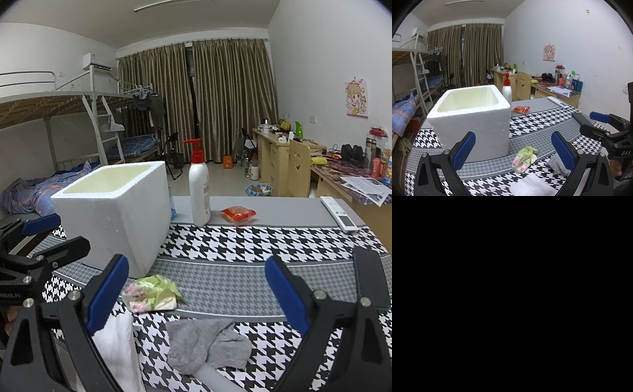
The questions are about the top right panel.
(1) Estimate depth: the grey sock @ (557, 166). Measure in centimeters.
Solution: about 17.6 centimeters
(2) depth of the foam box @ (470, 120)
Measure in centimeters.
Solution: about 15.3 centimeters
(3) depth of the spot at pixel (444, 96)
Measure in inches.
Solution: about 8.5 inches
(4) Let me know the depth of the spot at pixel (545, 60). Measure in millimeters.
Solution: about 1531 millimeters
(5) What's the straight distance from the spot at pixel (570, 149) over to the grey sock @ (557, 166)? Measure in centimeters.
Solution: about 16.4 centimeters
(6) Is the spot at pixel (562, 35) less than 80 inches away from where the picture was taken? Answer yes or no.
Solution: yes
